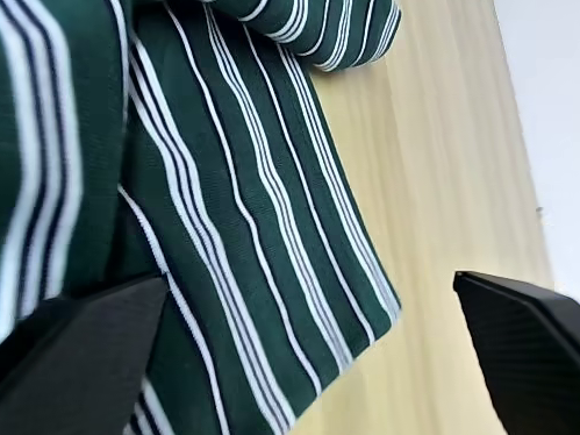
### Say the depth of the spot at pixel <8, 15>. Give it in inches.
3 in.

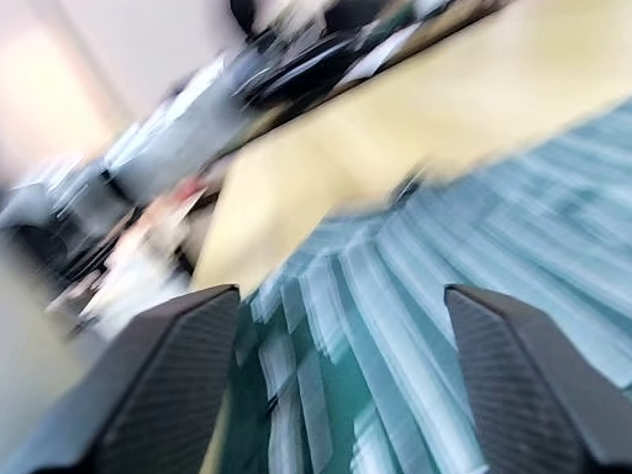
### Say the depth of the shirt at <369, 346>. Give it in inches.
8 in.

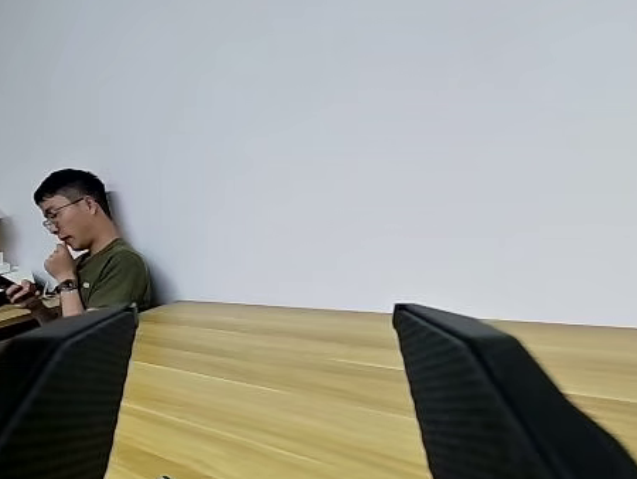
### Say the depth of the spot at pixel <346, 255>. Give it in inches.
35 in.

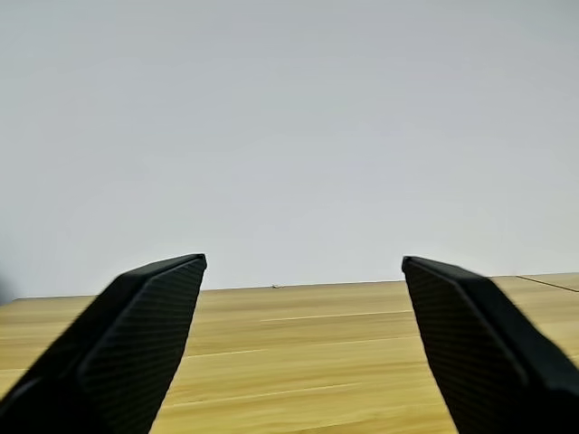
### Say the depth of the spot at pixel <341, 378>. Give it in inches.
17 in.

